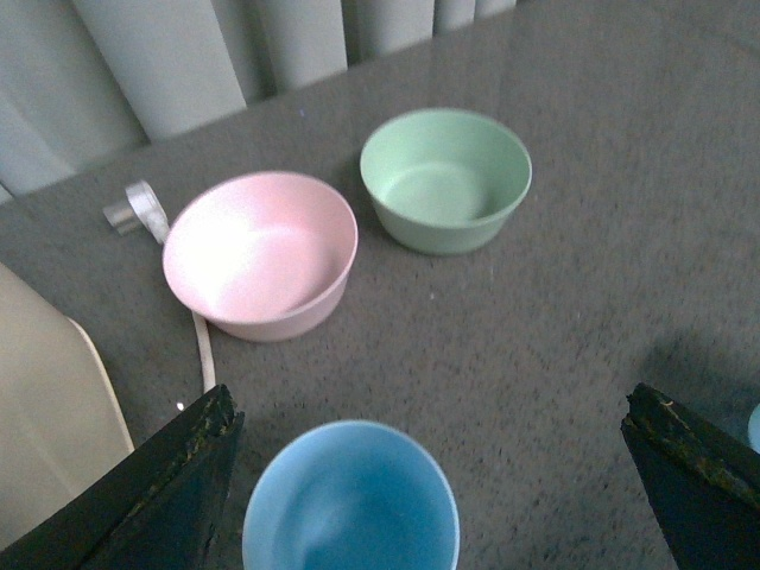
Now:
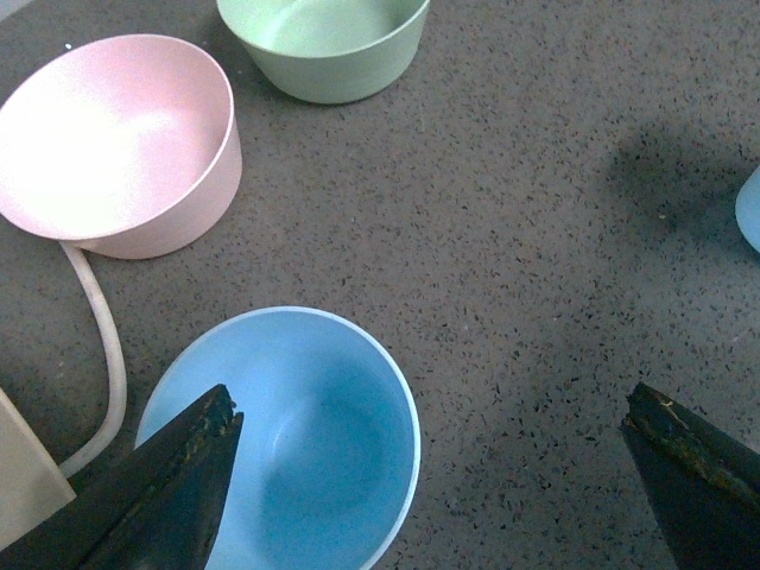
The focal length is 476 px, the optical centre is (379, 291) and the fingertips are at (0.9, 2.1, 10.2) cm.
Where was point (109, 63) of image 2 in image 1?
[271, 188]
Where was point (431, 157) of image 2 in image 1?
[497, 315]
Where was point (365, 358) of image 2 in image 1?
[415, 468]
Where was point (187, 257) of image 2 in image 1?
[284, 348]
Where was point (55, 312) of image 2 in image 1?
[172, 365]
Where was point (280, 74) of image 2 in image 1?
[390, 222]
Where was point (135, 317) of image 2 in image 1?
[233, 386]
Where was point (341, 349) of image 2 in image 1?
[396, 459]
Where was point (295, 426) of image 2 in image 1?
[339, 514]
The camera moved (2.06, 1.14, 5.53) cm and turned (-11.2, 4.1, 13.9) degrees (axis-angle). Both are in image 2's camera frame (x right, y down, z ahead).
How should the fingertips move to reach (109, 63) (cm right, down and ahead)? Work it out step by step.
Match in image 1: (271, 188)
Lens distortion: small
Without the rotation = (271, 188) rotated by (11.2, -4.1, -13.9) degrees = (192, 119)
Shift in x = 192 − 109 = 83 px
Pixels from centre = 192 − 379 = -187 px
Depth = (focal length × move right − pixels from centre × move ahead) / shift = (476 × 2.06 − (-187) × 5.53) / 83 = (980.56 − (-1034.11)) / 83 = 2014.67 / 83 = 24.3 cm
Right of the camera ≈ -14.0 cm
Down from the camera ≈ -11.8 cm
Offset = (right, down, depth) − fingertips = (-14.0, -11.8, 24.3) − (0.9, 2.1, 10.2) = (-14.9, -13.9, 14.1) cm
Would the fingertips close on that exact spot? no
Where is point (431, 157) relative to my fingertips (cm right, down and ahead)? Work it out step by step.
Match in image 1: (497, 315)
Lens distortion: small
Without the rotation = (497, 315) rotated by (11.2, -4.1, -13.9) degrees = (454, 198)
Shift in y = 198 − 157 = 41 px
Pixels from centre = 198 − 291 = -93 px
Depth = (focal length × move down − pixels from centre × move ahead) / shift = (476 × 1.14 − (-93) × 5.53) / 41 = (542.64 − (-514.29)) / 41 = 1056.93 / 41 = 25.8 cm
Right of the camera = (x − centre x) × depth / focal length = (431 − 379) × 25.8 / 476 = 2.8 cm
Down from the camera = (y − centre y) × depth / focal length = (157 − 291) × 25.8 / 476 = -7.3 cm
Offset = (right, down, depth) − fingertips = (2.8, -7.3, 25.8) − (0.9, 2.1, 10.2) = (1.9, -9.4, 15.6) cm
Would the fingertips close on that exact spot? no
